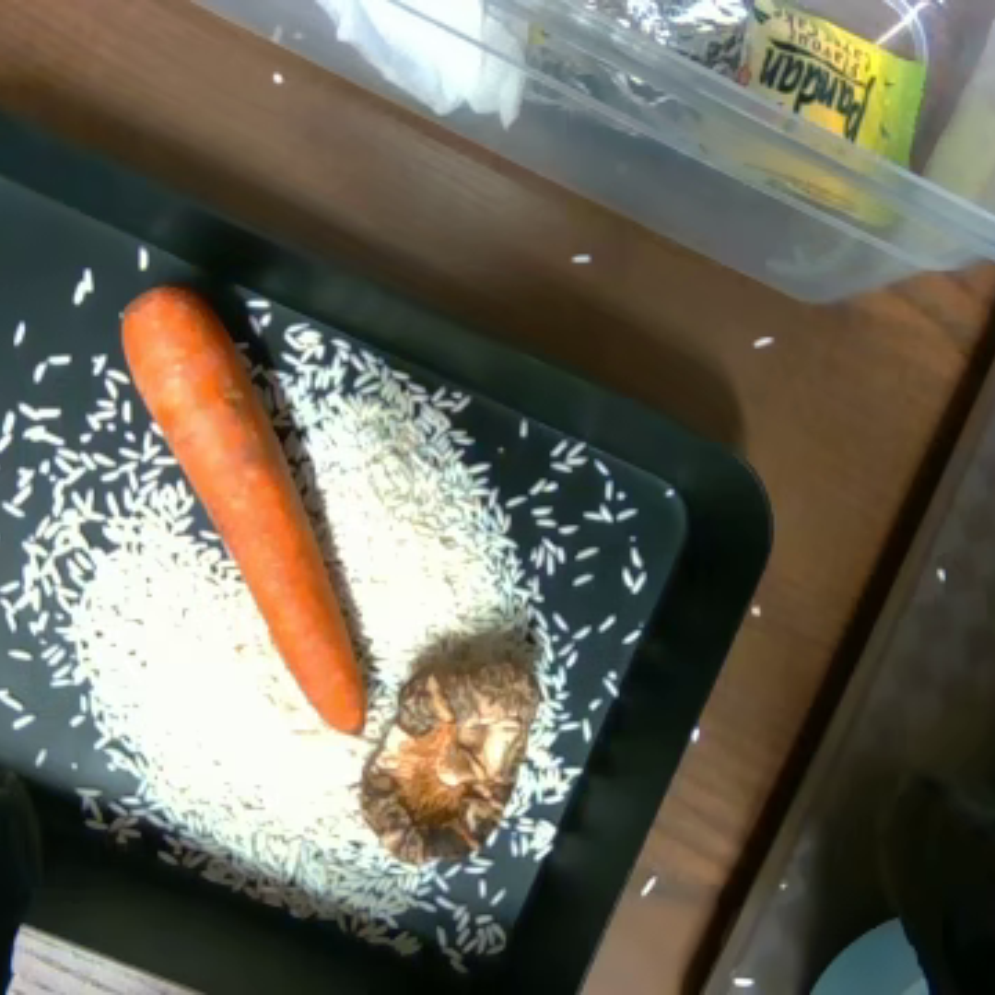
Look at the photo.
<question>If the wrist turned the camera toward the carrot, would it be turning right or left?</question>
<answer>Left.</answer>
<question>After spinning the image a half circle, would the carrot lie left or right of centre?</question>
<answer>Right.</answer>
